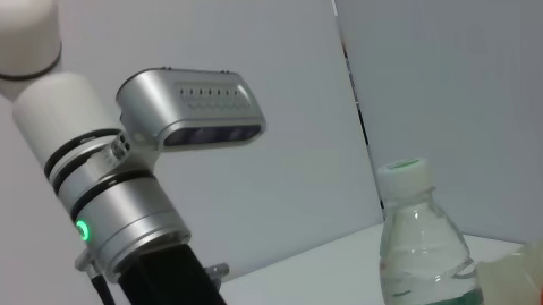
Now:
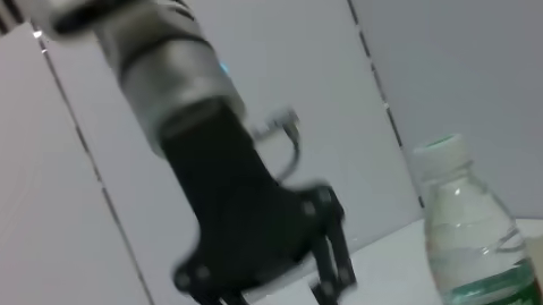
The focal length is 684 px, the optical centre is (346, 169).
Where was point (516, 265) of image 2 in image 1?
[466, 294]
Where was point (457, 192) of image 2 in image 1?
[416, 216]
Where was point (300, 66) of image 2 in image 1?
[276, 59]
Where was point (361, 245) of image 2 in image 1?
[316, 243]
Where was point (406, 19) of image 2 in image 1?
[387, 26]
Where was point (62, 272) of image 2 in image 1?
[9, 243]
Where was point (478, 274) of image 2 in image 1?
[428, 301]
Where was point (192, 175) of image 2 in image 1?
moved
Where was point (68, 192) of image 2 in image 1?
[23, 161]
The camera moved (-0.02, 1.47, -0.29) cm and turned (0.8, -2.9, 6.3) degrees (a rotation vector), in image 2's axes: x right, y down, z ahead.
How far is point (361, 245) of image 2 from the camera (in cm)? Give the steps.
In image 1: (316, 243)
Lens distortion: small
Corrected for the turn = (316, 243) rotated by (-0.8, 2.9, -6.3) degrees = (359, 254)
Disparity in y = 254 − 245 = 9 px, too small to triangulate
Depth ≈ 98.3 cm
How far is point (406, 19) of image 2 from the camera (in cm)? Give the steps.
In image 1: (387, 26)
Lens distortion: small
Corrected for the turn = (387, 26) rotated by (-0.8, 2.9, -6.3) degrees = (406, 30)
Disparity in y = 30 − 19 = 11 px
Pixels from centre = 30 − 169 = -139 px
Depth = (focal length × move down − pixels from centre × move ahead) / disparity = (684 × 1.47 − (-139) × (-0.29)) / 11 = (1005.48 − 40.31) / 11 = 965.17 / 11 = 87.7 cm
